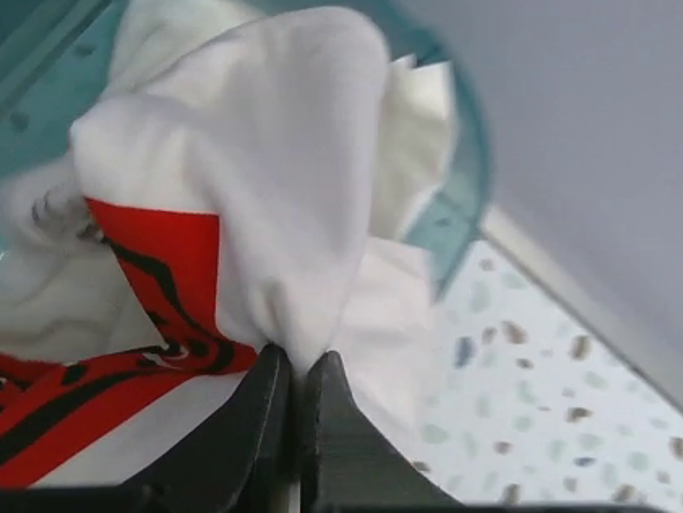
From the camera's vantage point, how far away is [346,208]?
145 millimetres

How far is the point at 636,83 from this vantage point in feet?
0.980

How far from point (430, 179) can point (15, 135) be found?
0.690 feet

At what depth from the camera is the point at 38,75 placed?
320 mm

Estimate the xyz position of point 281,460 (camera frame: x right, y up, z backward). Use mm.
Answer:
(-8, -27, -83)

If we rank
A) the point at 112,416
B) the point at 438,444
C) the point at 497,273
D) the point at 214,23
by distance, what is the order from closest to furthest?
1. the point at 112,416
2. the point at 214,23
3. the point at 438,444
4. the point at 497,273

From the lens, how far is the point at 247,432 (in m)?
0.092

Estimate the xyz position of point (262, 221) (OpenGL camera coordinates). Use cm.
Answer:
(-1.8, 0.8, -14.0)

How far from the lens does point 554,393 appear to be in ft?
1.458

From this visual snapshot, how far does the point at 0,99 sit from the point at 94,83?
0.046 metres

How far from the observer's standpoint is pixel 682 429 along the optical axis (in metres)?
0.496

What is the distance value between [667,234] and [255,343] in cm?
32.2

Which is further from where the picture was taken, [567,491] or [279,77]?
[567,491]

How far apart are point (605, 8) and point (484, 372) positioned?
23.6cm

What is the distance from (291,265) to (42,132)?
240 millimetres

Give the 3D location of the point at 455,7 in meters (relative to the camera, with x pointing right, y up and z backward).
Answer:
(0.057, 0.126, -0.319)

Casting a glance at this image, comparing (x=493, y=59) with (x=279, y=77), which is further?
(x=493, y=59)

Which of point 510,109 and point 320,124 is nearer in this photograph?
point 320,124

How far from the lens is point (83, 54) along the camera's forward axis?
331 millimetres

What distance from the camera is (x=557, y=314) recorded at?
45.2 cm

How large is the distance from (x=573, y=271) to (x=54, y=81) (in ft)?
1.176

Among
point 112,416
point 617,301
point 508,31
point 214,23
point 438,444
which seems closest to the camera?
point 112,416

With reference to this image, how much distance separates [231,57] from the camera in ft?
0.536
